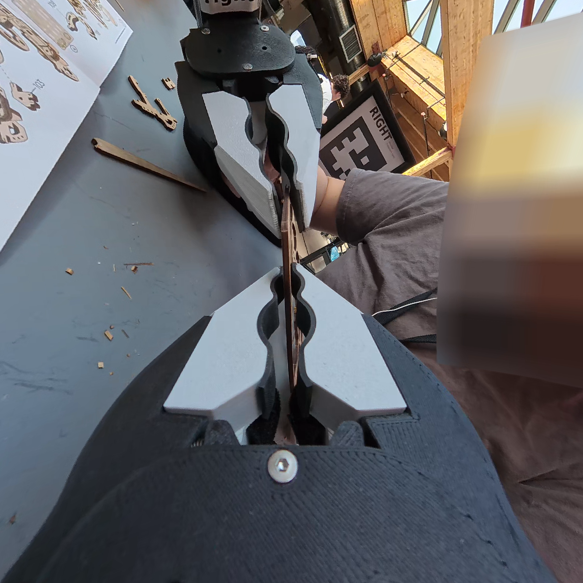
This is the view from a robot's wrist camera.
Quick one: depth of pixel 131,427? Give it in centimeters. approximately 6.1 cm
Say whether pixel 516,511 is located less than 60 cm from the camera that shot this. yes
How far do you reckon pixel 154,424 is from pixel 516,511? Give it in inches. approximately 13.5 in
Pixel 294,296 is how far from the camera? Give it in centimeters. approximately 13.2 cm
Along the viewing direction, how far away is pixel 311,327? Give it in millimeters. approximately 91 mm
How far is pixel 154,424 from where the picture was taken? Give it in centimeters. approximately 6.1 cm
